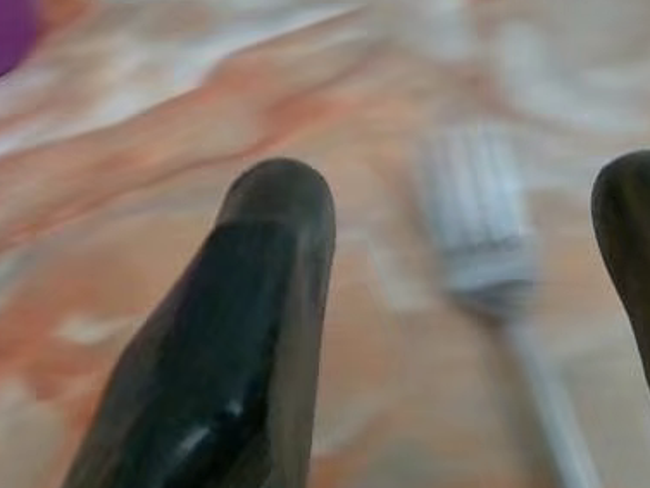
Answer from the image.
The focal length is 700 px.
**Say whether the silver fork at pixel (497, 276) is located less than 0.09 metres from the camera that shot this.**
No.

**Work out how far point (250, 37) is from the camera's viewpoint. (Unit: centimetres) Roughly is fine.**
24

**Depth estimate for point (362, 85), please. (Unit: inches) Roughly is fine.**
9

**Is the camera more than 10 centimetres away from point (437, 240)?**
Yes.

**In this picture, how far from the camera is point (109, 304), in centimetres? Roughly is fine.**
17

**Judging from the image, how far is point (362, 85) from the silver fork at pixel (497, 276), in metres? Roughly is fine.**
0.09

